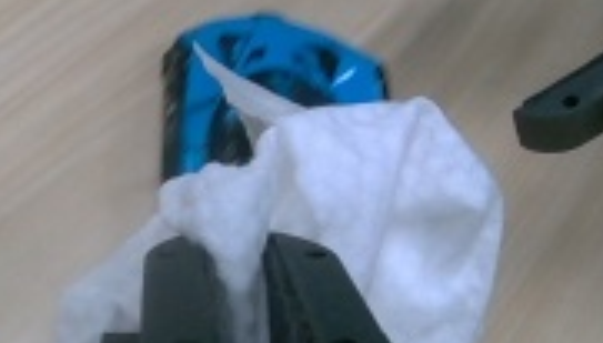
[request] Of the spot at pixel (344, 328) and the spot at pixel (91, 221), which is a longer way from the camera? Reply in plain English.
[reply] My answer is the spot at pixel (91, 221).
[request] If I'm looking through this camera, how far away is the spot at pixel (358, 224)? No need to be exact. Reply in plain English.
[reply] Somewhere near 10 cm.
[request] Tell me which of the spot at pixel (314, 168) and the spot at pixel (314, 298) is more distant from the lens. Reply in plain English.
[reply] That's the spot at pixel (314, 168).
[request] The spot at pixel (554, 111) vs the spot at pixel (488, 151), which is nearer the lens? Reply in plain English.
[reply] The spot at pixel (554, 111), I think.
